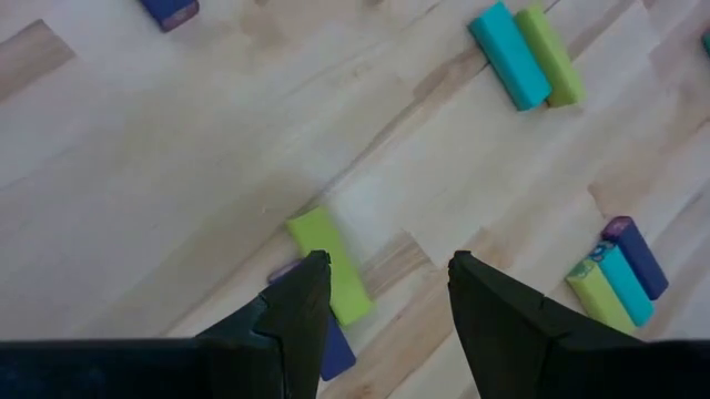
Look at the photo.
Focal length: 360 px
[request] If the robot finishes with the yellow-green block near (312, 227) and moves on to the cyan-blue rectangular block near (494, 29), is its sideways motion in the image to the left or right?
A: left
B: right
[reply] B
[request] Should a planner that only sees the right half of the picture be able to grasp the yellow-green bar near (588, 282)?
A: yes
B: no
[reply] A
[request] Wedging a spacer between the yellow-green bar and the yellow-green block near (312, 227), should it be placed just left or right of the yellow-green bar in the image?
A: right
B: left
[reply] B
[request] Which side edge, left or right, would the dark purple block near (622, 233) leave the frame through if it took the shortest horizontal path out?
A: left
B: right
[reply] B
[request] From the camera's perspective, should a hand pushing the dark purple block near (622, 233) sideways away from the gripper start on its right or left side?
A: right
B: left
[reply] B
